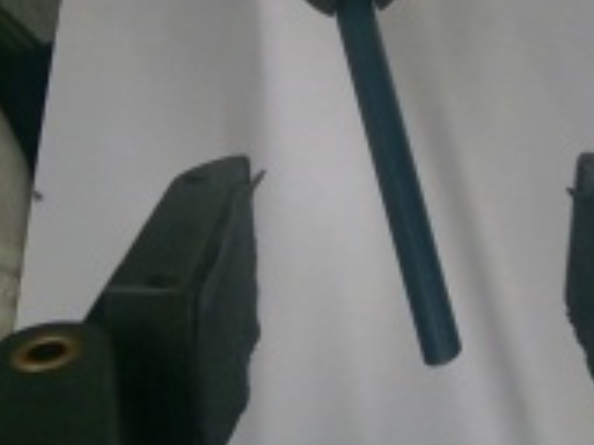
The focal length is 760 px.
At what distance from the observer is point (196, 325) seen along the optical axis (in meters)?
0.073

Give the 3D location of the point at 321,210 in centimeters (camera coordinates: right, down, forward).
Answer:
(0.7, -0.3, 19.8)

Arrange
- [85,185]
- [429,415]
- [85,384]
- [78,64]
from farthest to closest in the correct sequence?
[78,64], [85,185], [429,415], [85,384]

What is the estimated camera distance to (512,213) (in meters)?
0.191

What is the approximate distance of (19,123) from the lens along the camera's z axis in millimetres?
311

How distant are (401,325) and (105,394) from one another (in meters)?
0.124

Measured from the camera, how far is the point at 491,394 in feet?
0.561

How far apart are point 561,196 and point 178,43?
0.396 ft

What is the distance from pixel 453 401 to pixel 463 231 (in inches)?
1.70

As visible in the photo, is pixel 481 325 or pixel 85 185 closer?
pixel 481 325

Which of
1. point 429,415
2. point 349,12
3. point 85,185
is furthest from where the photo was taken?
point 85,185

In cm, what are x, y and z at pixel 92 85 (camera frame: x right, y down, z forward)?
(-6.0, -4.1, 22.5)

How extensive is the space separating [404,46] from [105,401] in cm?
17.6

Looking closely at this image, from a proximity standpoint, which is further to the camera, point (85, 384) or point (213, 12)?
point (213, 12)

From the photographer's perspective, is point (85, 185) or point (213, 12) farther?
point (213, 12)

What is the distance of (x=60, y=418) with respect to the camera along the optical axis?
62mm

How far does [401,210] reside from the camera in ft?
0.430

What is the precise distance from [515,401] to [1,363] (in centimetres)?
12.9

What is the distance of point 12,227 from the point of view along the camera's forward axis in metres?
0.244

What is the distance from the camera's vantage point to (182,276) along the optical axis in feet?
0.246

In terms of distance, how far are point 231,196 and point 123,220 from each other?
11.8cm

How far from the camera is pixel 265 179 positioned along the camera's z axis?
0.667ft

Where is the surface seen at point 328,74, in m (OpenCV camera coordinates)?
(0.009, -0.043, 0.218)
